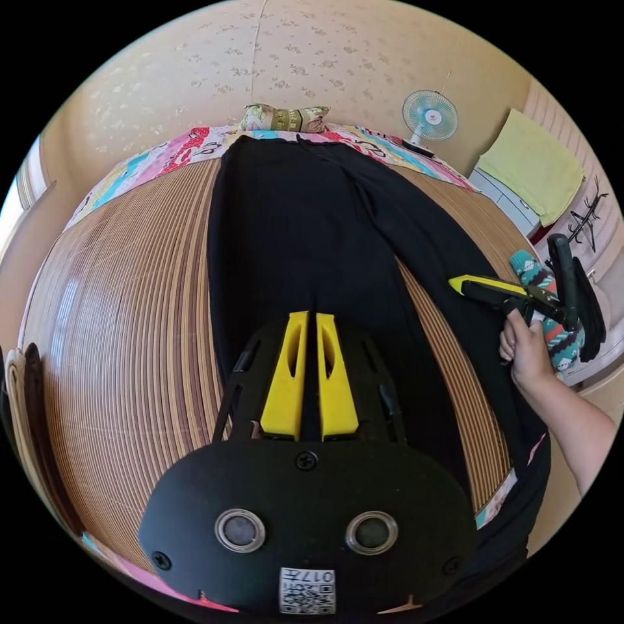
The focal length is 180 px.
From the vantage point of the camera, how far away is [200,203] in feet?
0.871

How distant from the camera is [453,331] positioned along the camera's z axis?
212mm

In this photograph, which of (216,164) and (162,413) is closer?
(162,413)

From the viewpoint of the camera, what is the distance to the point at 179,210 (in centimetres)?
25.2

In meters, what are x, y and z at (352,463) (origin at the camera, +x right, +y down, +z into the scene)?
(0.012, 0.044, 0.045)

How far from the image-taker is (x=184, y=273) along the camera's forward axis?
0.196 m

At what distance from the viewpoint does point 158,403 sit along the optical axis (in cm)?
13.0

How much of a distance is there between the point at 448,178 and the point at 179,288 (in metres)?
1.229

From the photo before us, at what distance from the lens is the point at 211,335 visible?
0.561 ft

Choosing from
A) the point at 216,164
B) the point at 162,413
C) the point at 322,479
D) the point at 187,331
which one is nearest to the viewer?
the point at 322,479

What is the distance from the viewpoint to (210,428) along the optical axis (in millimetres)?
132

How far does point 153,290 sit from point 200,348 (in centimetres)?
11.2

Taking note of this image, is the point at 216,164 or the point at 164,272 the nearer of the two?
the point at 164,272

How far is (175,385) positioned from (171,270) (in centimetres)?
15.1

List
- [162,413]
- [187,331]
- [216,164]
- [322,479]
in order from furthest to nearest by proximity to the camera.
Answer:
[216,164]
[187,331]
[162,413]
[322,479]

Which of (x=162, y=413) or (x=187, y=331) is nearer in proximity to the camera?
(x=162, y=413)

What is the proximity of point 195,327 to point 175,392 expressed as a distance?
71 mm

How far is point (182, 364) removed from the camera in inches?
6.00

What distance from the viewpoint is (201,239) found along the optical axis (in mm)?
225

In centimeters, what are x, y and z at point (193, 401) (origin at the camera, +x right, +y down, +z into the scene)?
(-11.3, 7.8, 14.0)

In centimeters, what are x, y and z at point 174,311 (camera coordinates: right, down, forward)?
(-15.8, -0.7, 17.4)

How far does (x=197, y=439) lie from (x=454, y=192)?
1067mm

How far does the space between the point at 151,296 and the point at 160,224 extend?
6.48 inches
